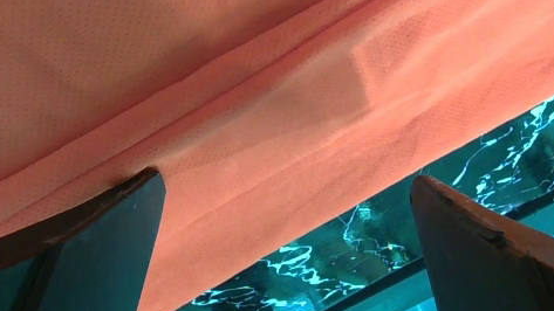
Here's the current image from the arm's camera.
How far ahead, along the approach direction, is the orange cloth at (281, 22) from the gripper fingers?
Around 1.4 centimetres to go.
